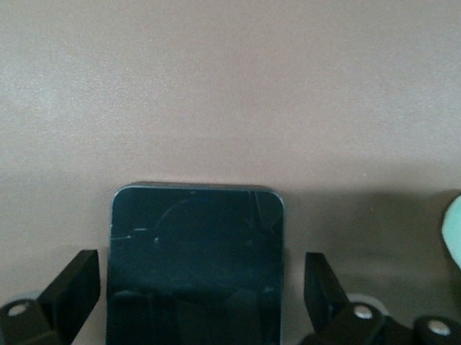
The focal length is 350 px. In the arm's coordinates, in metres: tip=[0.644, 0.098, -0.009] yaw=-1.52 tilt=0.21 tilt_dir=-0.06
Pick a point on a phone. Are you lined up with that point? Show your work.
Phone: at (197, 263)
Spot straight below the gripper: (205, 261)
Gap right in the picture: about -0.003 m
Gap up in the picture: about 0.004 m
Picture right, in the arm's axes = (cos(yaw), sin(yaw)) = (cos(-1.52), sin(-1.52)) = (0.051, -0.999)
Picture up, in the arm's axes = (-sin(yaw), cos(yaw)) = (0.999, 0.051)
Move = gap right * picture right + gap up * picture up = -0.003 * (0.051, -0.999) + 0.004 * (0.999, 0.051) = (0.004, 0.003) m
Target = tip + move = (0.644, 0.098) + (0.004, 0.003) = (0.648, 0.101) m
Length of the move = sqrt(0.004^2 + 0.003^2) = 0.005 m
Lined up (within 0.02 m)? 0.005 < 0.02, so yes
